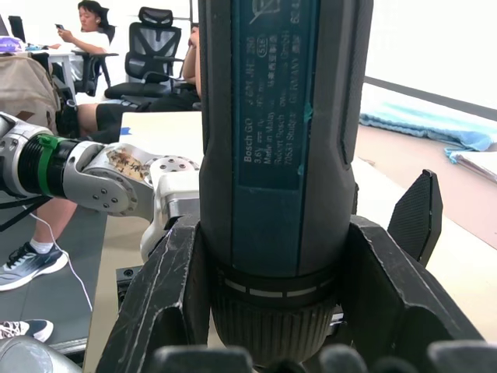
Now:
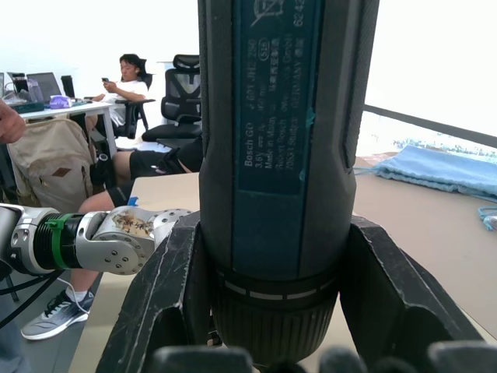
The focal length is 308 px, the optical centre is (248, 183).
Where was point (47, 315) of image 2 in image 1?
[9, 267]
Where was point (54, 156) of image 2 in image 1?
[14, 96]
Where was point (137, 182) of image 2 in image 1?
[125, 116]
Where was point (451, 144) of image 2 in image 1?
[415, 107]
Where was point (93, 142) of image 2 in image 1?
[56, 89]
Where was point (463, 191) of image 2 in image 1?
[432, 136]
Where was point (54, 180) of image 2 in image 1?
hidden
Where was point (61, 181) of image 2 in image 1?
hidden
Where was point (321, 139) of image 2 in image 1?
on the gripper
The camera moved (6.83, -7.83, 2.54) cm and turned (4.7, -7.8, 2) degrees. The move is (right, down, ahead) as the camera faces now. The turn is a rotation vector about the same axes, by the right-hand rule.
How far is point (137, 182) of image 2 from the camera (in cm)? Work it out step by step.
Match in image 1: (125, 116)
Lens distortion: small
With the camera's turn undone = (125, 116) rotated by (-4.7, 7.8, -2) degrees = (171, 148)
Shift in x = 171 - 137 = 34 px
Pixels from centre = 171 - 248 = -77 px
Depth = (focal length * move right - pixels from centre * move ahead) / shift = (308 * 6.83 - (-77) * 2.54) / 34 = (2103.64 - (-195.58)) / 34 = 2299.22 / 34 = 67.6 cm
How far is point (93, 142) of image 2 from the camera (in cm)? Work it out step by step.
Match in image 1: (56, 89)
Lens distortion: small
With the camera's turn undone = (56, 89) rotated by (-4.7, 7.8, -2) degrees = (111, 127)
Shift in x = 111 - 93 = 18 px
Pixels from centre = 111 - 248 = -137 px
Depth = (focal length * move right - pixels from centre * move ahead) / shift = (308 * 6.83 - (-137) * 2.54) / 18 = (2103.64 - (-347.98)) / 18 = 2451.62 / 18 = 136.2 cm
